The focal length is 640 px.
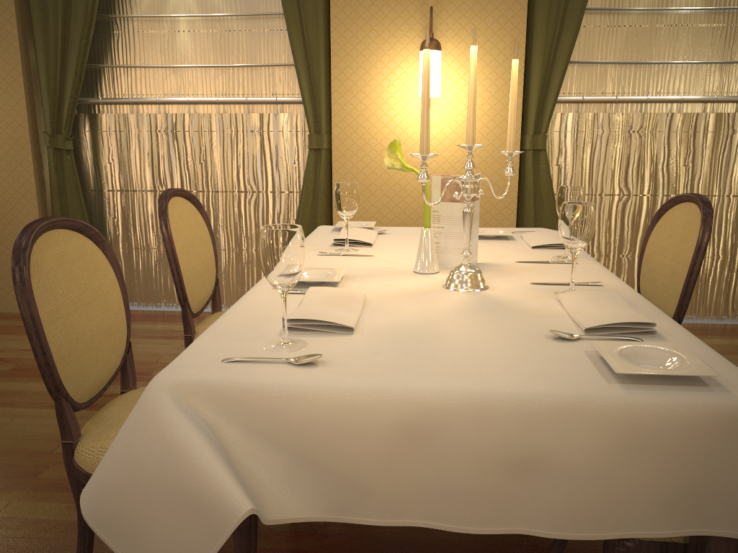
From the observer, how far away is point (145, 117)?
13.1 ft

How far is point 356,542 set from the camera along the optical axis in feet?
6.01

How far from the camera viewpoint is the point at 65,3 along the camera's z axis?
3.70 m

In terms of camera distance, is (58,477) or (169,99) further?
(169,99)

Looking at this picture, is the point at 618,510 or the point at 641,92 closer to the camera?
the point at 618,510

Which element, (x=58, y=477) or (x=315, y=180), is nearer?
(x=58, y=477)

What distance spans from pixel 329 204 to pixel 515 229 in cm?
151

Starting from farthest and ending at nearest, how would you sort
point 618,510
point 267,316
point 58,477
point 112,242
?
point 112,242, point 58,477, point 267,316, point 618,510

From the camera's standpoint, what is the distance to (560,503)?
1.02 meters

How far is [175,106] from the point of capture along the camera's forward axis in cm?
398

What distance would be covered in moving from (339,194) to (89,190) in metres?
2.65

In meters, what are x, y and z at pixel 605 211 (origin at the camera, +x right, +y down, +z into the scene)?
(1.43, -0.39, 3.86)

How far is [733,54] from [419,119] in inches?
72.3

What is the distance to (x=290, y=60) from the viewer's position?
3.86m

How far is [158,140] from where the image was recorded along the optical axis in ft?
13.1

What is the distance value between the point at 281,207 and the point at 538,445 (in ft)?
10.5

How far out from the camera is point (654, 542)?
1173 mm

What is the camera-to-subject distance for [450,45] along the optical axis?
3553mm

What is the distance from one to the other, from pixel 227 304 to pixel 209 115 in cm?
120

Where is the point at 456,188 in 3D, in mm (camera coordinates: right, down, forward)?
(251, -253, 1829)

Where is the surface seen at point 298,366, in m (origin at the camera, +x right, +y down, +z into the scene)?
(-0.12, 0.16, 1.11)

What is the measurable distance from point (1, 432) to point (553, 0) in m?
3.38

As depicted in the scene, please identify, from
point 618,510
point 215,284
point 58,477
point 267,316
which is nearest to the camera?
point 618,510
